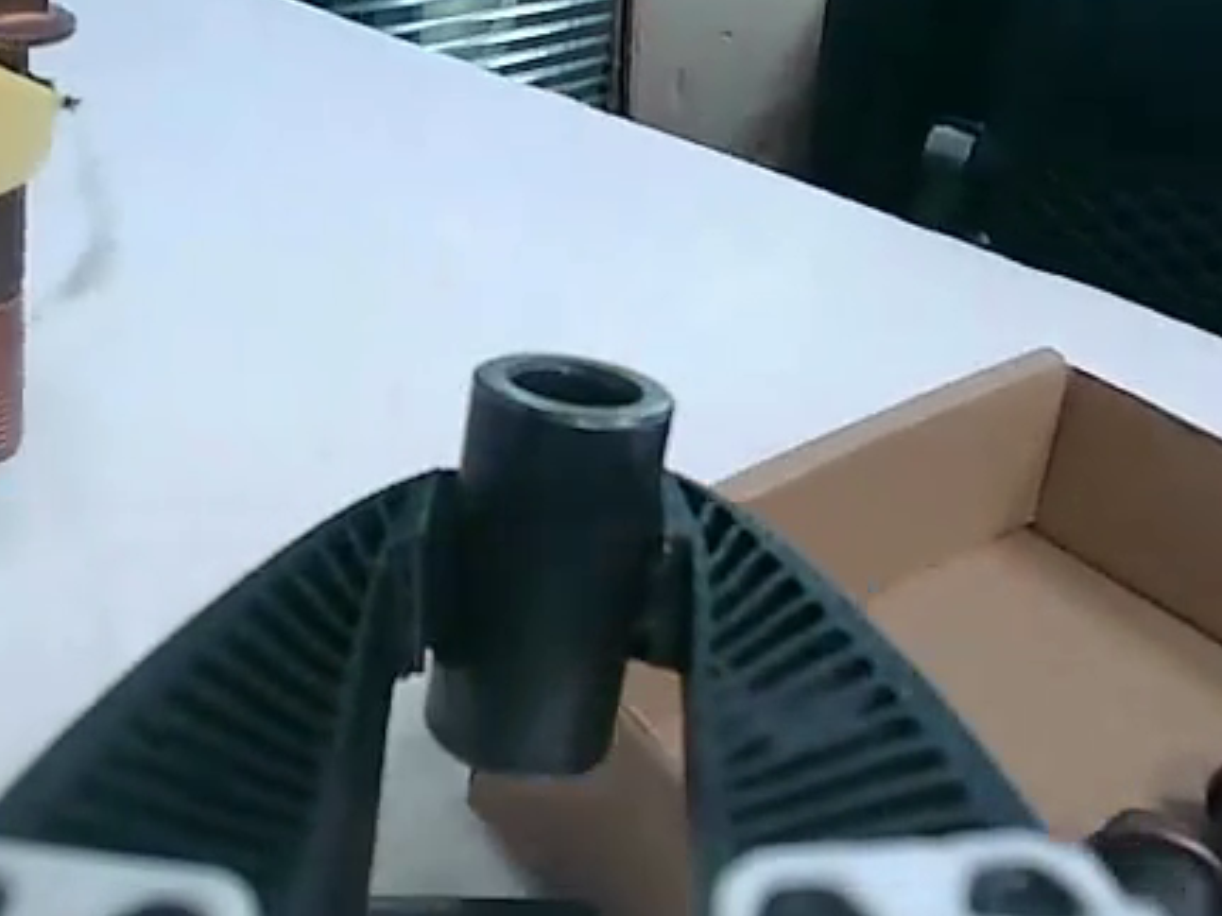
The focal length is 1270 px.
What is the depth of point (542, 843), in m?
0.191
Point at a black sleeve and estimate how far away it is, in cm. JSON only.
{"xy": [559, 440], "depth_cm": 11.5}
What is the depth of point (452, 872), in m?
0.196
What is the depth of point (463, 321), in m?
0.367
